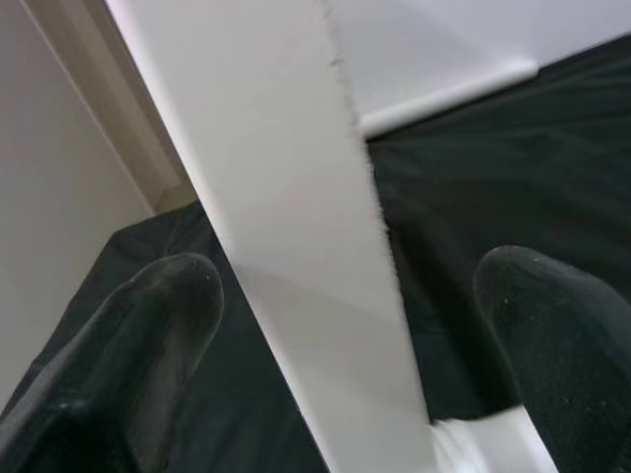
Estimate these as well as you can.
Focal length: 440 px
The distance from the camera to the surface at <602, 317> is 0.06 meters.
From the viewpoint of this photo, the surface at <402, 377> is 0.12 meters away.
The picture puts the surface at <191, 77> at a depth of 0.08 meters.
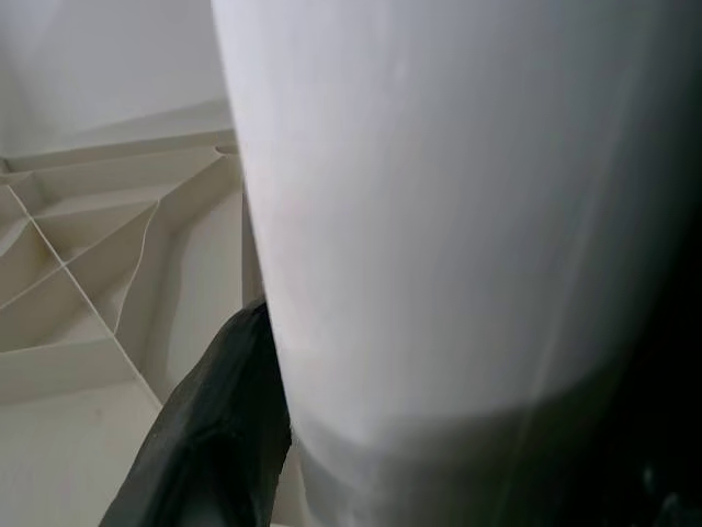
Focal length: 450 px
The distance from the camera to the surface at <218, 355> is 0.07 meters.
From the viewpoint of this photo, the surface at <596, 51> is 0.05 meters away.
The picture puts the surface at <318, 429> at a depth of 0.06 meters.
